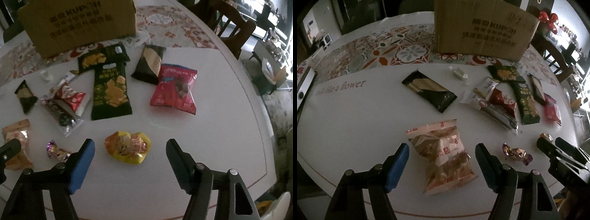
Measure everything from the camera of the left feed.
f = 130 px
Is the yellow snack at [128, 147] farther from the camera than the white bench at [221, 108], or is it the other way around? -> white bench
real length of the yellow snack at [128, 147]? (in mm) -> 46
